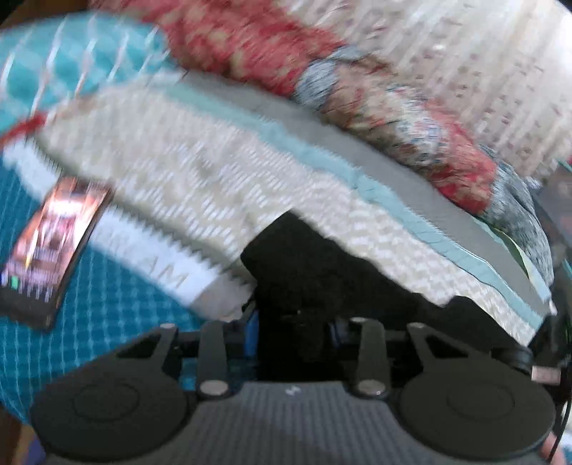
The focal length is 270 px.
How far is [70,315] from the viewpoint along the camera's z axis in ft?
0.435

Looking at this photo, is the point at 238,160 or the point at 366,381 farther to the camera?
the point at 238,160

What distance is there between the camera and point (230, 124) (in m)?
0.414

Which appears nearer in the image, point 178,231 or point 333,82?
point 178,231

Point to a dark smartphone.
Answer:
[50,250]

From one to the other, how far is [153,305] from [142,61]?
55.5cm

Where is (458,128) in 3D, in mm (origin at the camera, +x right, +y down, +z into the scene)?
(556, -394, 709)

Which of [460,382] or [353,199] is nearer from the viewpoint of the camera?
[460,382]

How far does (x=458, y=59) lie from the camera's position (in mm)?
836

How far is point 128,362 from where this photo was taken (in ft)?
0.204

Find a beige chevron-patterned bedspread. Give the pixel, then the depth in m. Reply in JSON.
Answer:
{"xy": [200, 172], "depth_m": 0.290}

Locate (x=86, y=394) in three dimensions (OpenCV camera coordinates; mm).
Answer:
(-53, 38, 45)

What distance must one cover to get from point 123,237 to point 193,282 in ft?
0.251

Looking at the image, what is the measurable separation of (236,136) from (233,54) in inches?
12.63

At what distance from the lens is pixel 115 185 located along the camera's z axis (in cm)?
22.8

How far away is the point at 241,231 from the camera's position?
0.830 feet

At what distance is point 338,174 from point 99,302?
0.402 meters

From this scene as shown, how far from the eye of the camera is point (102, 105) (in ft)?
1.014

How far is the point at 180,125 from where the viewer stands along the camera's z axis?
354mm
